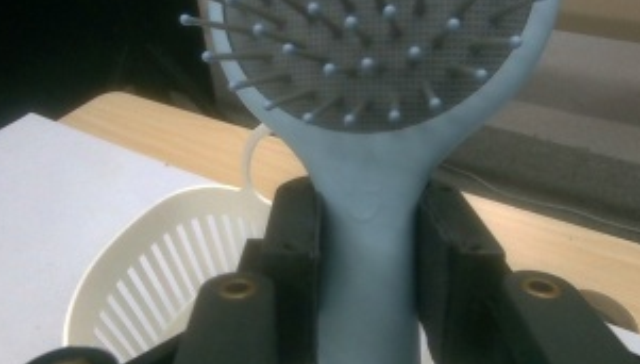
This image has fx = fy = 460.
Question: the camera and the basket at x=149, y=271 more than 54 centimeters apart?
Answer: nope

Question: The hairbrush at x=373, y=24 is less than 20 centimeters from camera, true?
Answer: yep

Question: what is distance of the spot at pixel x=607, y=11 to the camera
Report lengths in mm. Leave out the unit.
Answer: 1320

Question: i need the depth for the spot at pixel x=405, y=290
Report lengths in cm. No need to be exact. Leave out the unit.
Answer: 9

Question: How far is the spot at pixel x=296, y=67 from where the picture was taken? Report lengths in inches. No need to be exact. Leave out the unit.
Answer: 3

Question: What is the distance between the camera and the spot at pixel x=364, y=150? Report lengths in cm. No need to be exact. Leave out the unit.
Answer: 9

